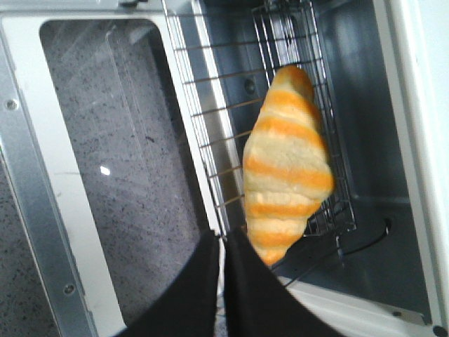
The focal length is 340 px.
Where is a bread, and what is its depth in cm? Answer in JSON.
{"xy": [287, 175], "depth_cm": 24.0}
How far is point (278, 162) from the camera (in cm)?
24.1
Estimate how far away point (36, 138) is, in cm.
20.9
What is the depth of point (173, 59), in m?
0.270
